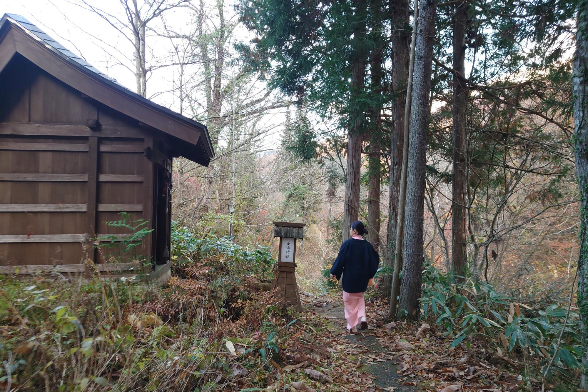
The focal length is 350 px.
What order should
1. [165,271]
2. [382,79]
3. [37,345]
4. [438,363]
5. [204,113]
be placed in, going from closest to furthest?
[37,345] < [438,363] < [165,271] < [382,79] < [204,113]

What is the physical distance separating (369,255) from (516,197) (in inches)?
276

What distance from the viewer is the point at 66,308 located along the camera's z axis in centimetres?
271

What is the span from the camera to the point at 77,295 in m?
3.05

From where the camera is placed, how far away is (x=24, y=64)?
5.79 meters

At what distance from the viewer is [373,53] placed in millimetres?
9531

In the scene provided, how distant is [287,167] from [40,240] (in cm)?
1513

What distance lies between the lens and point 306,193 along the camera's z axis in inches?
840

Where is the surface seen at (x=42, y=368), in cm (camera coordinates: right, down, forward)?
(-174, 119, 239)

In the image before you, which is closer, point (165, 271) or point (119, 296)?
point (119, 296)

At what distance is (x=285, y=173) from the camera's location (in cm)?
2017

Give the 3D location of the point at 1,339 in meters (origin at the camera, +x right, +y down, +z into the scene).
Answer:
(-1.97, 0.97, 2.33)

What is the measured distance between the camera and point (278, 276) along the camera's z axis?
7.47 meters

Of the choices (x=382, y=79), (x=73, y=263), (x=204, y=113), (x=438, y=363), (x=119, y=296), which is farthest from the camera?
(x=204, y=113)

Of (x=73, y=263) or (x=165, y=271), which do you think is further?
(x=165, y=271)

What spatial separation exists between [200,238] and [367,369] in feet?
27.3

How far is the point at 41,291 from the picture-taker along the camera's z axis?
297 centimetres

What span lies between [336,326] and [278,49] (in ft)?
25.9

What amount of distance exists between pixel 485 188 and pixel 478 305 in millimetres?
5545

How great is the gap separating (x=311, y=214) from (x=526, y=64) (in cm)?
1572

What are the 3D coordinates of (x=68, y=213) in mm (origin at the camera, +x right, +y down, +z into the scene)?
(-3845, 291, 5906)

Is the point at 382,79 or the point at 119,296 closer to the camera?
the point at 119,296

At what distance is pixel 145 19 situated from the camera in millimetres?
11953
